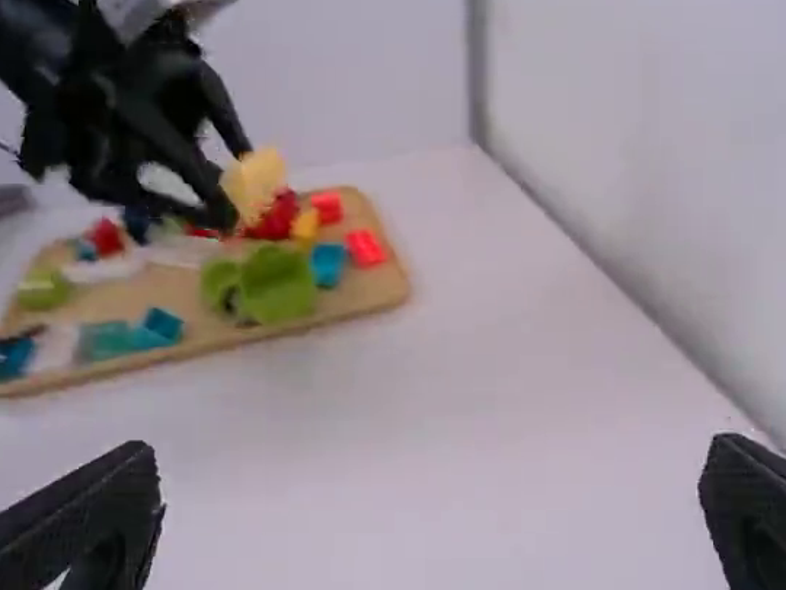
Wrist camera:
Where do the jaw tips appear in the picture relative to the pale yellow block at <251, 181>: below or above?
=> below
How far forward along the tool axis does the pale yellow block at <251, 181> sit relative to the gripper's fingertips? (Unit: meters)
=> 0.208
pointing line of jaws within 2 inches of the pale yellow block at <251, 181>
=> no
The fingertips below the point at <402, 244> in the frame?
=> yes
